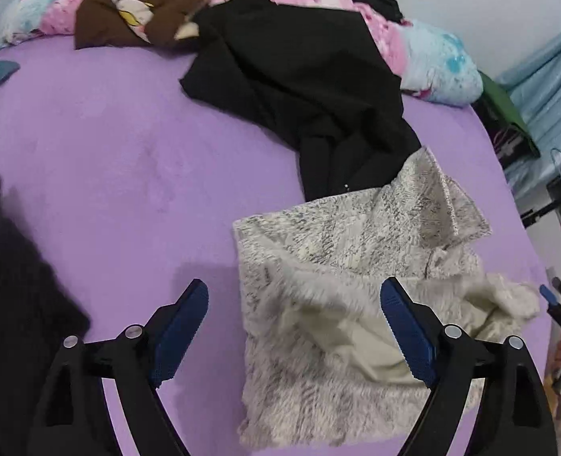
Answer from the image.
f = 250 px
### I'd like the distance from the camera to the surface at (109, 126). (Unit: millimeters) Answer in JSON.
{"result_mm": 319}

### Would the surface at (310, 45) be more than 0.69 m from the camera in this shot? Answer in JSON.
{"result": false}

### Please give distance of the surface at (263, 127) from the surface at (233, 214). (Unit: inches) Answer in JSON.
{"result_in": 6.7}

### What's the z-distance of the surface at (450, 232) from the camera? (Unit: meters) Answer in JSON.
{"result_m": 0.267}

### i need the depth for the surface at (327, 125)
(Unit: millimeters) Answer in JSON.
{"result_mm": 341}

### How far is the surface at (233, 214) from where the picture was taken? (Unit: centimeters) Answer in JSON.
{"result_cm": 32.1}

